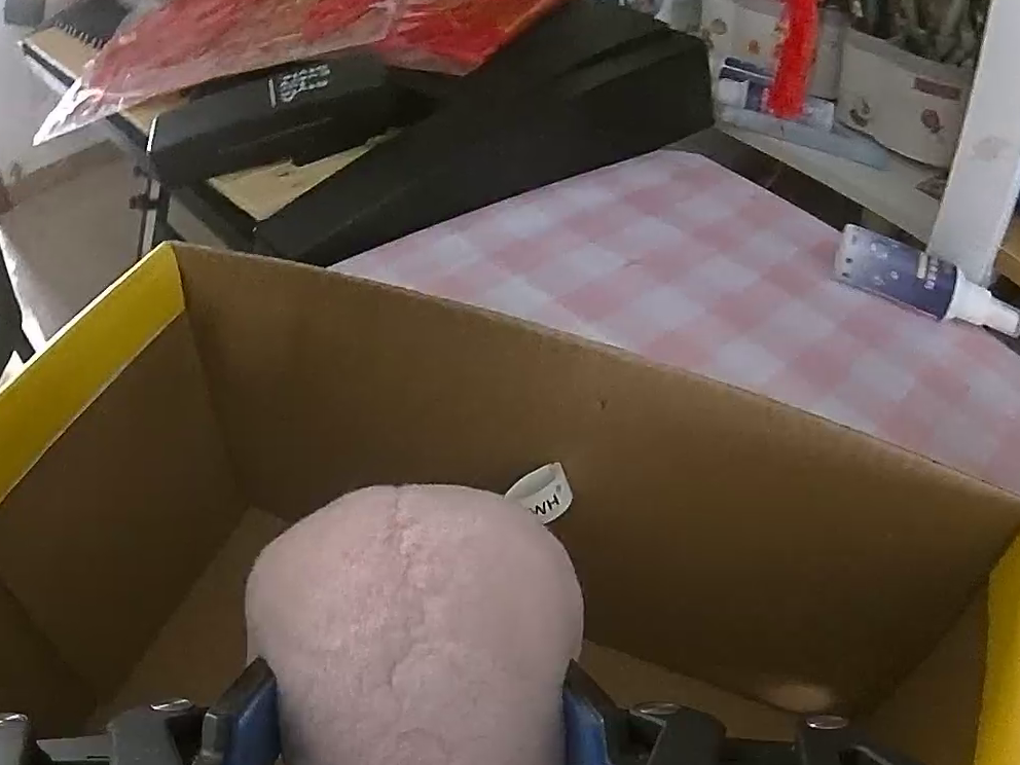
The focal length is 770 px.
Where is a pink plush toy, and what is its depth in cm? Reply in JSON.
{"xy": [412, 610], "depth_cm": 12.2}
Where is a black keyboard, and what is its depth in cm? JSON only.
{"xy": [439, 83], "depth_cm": 44.8}
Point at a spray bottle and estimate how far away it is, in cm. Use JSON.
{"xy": [922, 282], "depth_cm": 33.4}
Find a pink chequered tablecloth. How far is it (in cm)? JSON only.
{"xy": [695, 268], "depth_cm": 38.1}
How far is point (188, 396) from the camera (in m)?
0.232
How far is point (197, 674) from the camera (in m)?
0.247
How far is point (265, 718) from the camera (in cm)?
11.5
